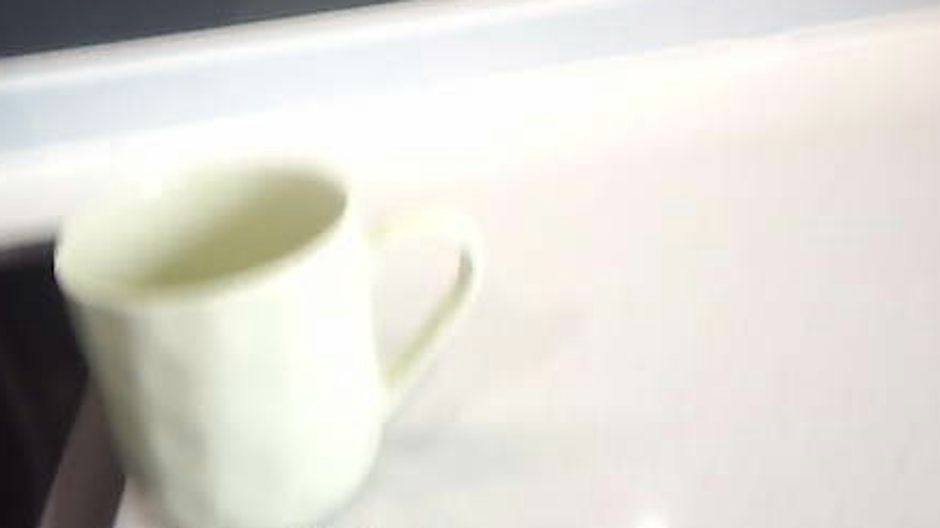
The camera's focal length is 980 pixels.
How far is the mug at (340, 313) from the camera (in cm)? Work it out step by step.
True span ≈ 12.1 cm
Opposite edges: (104, 398), (480, 264)
Span in the image = sqrt((480 - 104)^2 + (398 - 264)^2) = 399 px
Distance = focal length * true span / span in the image = 980 * 12.1 / 399 = 29.7 cm
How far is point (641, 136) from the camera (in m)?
0.535
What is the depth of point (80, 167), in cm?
59.1
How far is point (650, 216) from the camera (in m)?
0.455
